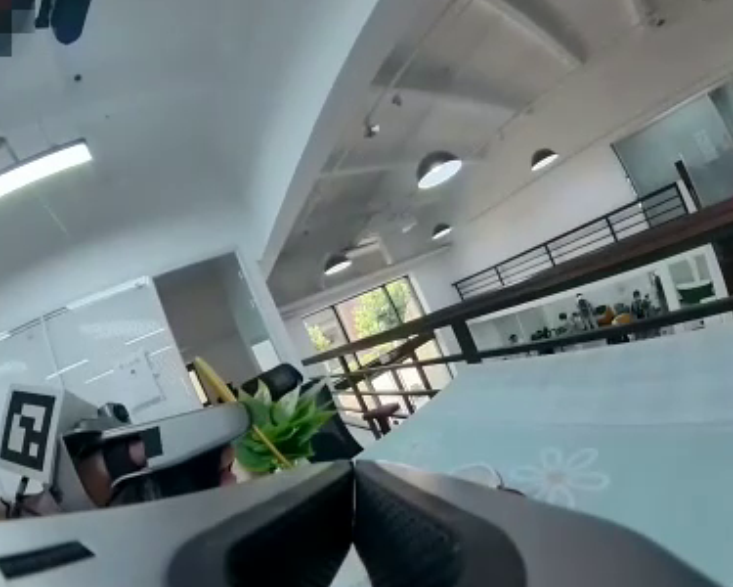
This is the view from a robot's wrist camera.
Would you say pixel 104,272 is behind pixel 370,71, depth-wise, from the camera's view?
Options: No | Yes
Yes
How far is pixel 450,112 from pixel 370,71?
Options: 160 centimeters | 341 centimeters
341 centimeters
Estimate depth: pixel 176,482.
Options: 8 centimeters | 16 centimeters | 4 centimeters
16 centimeters
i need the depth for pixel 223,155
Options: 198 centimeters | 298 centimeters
298 centimeters
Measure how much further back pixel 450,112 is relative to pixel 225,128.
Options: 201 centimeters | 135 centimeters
135 centimeters
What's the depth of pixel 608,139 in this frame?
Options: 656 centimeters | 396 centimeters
396 centimeters
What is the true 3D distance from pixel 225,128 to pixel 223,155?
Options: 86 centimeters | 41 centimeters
41 centimeters
